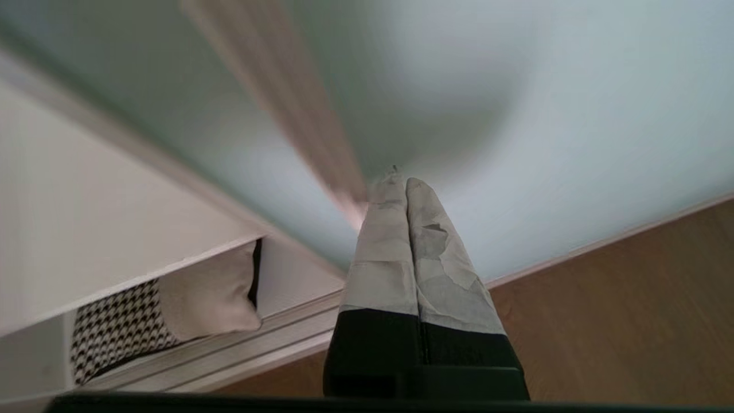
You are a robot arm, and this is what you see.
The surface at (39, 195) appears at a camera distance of 437 mm.
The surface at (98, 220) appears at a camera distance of 414 mm.
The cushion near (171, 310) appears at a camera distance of 722 mm.
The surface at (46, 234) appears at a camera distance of 420 mm.
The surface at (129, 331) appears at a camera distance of 734 mm.
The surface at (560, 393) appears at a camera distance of 754 mm.
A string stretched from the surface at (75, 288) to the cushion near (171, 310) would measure 355 mm.
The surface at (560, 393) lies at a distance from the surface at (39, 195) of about 940 mm.
